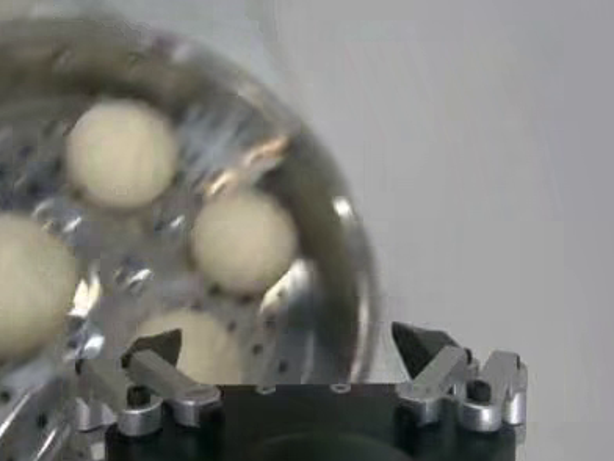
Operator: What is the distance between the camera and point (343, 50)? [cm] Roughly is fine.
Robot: 66 centimetres.
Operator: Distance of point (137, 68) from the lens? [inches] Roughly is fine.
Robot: 14 inches.
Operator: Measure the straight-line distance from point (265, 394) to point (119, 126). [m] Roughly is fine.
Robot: 0.22 metres.
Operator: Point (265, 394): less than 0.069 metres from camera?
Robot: No.
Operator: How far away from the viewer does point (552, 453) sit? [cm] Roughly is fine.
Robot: 47 centimetres.
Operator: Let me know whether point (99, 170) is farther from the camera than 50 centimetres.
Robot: No.
